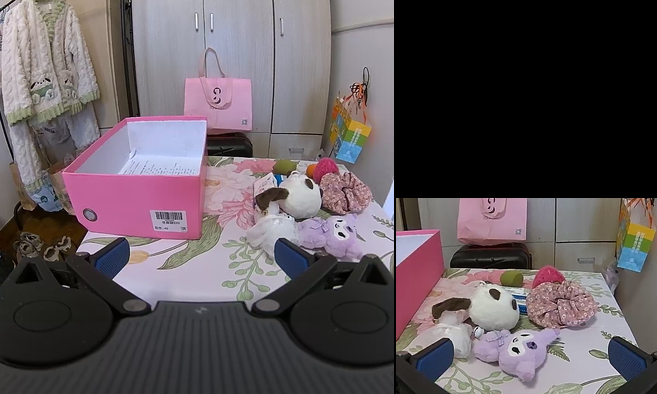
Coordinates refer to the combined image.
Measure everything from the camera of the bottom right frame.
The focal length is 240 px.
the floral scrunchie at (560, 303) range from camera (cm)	38.3
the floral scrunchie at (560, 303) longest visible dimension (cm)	11.3
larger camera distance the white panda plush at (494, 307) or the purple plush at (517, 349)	white panda plush
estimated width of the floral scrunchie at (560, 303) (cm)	7.2
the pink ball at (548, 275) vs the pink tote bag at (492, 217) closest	pink ball
